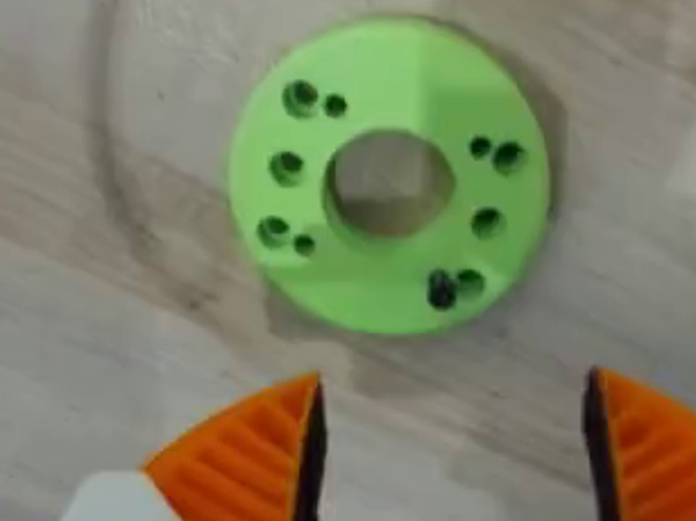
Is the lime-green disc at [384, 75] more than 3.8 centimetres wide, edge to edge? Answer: Yep
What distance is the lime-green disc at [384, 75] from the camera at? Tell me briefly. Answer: In camera coordinates, the lime-green disc at [384, 75] has a depth of 21.4 centimetres.
